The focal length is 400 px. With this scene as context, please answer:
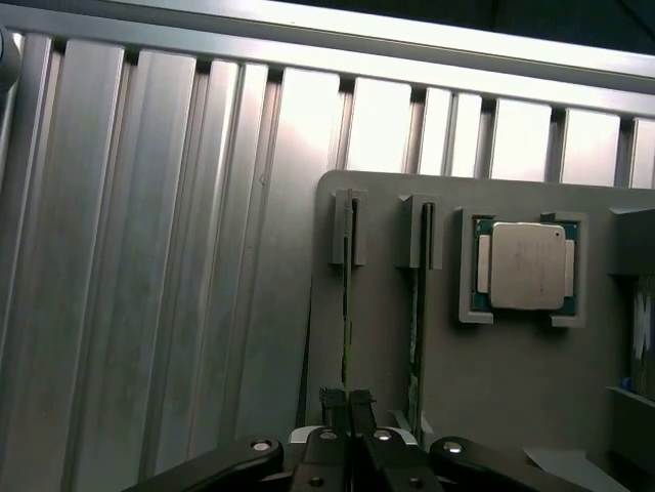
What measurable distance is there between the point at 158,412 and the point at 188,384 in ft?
0.07

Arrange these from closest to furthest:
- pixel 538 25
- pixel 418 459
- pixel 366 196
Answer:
pixel 418 459 < pixel 366 196 < pixel 538 25

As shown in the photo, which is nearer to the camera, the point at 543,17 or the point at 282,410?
the point at 282,410

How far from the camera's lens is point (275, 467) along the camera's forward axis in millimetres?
98

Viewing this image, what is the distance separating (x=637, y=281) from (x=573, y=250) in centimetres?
3.9

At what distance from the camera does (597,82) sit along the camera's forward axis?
228 mm

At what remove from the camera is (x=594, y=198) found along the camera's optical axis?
21.7cm

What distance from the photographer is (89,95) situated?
218mm

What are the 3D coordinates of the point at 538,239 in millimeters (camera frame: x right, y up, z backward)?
(106, 6, -199)

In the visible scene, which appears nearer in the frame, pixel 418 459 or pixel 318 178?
pixel 418 459

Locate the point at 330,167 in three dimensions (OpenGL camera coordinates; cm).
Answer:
(0.2, 4.5, -22.1)

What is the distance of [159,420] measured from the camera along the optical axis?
212mm

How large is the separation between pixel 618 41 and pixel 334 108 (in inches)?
52.31

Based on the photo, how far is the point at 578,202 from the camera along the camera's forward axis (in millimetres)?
216

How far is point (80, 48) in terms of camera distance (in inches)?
8.59

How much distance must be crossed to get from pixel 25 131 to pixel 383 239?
0.20 m

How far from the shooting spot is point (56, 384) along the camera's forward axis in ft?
0.69

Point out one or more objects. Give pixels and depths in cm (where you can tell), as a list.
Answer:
- slim green circuit-board ram [347, 297]
- square silver-lidded processor chip [526, 265]: 19.9 cm
- flat grey plastic holder plate [384, 318]: 20.9 cm
